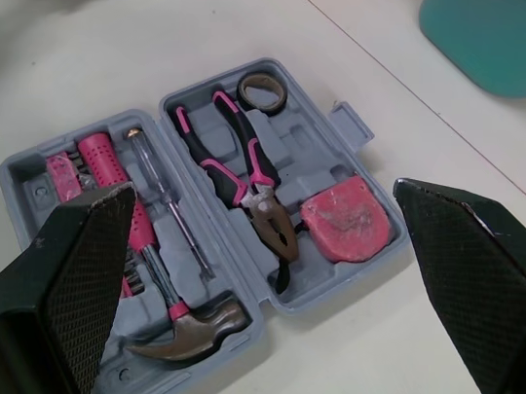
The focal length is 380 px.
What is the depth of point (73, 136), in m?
0.29
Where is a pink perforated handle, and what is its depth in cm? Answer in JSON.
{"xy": [96, 150], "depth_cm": 29.0}
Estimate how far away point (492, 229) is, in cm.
6.7
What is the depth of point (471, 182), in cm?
32.1
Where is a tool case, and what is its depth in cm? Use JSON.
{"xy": [311, 147], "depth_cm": 31.5}
